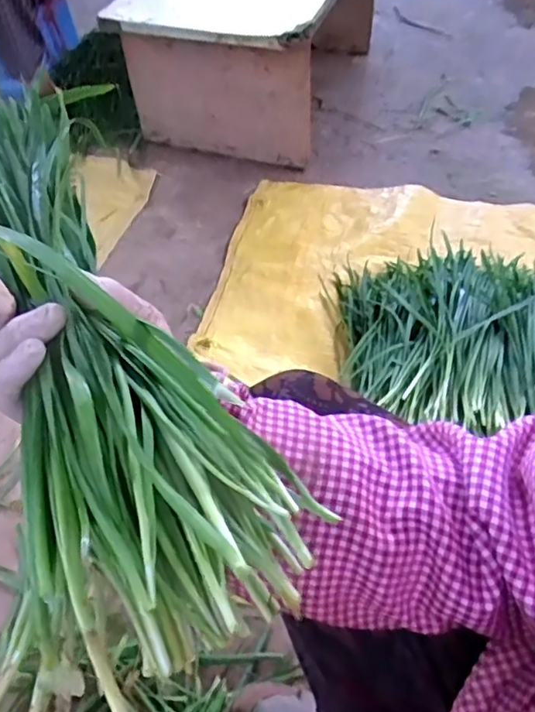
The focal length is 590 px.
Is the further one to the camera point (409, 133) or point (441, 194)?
point (409, 133)

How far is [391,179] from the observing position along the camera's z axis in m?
1.269

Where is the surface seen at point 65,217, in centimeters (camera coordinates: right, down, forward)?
(-11.4, -7.7, 32.5)

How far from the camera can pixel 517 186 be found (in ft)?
3.965

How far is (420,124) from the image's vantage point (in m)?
1.399

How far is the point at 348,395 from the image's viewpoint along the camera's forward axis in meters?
0.422

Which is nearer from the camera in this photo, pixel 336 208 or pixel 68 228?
pixel 68 228

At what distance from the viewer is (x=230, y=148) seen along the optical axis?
4.093ft

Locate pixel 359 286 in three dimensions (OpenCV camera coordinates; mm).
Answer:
(153, -116, 1001)

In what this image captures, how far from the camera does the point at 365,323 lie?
3.015ft

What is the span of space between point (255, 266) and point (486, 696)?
2.580 ft

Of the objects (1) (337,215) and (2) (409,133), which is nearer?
(1) (337,215)

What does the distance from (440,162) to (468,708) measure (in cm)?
116.5

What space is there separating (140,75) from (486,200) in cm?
72.2

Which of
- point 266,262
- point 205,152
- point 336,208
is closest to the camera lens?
point 266,262

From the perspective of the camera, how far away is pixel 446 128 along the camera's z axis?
1394mm

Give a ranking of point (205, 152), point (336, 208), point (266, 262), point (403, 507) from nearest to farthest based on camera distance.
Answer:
1. point (403, 507)
2. point (266, 262)
3. point (336, 208)
4. point (205, 152)

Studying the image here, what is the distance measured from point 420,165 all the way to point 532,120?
0.335m

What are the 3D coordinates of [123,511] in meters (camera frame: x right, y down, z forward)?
(-0.059, 0.063, 0.233)

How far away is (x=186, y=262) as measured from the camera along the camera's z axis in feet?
3.524

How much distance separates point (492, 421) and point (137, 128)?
3.152 feet

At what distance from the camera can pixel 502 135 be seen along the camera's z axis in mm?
1358

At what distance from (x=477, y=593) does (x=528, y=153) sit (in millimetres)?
1221
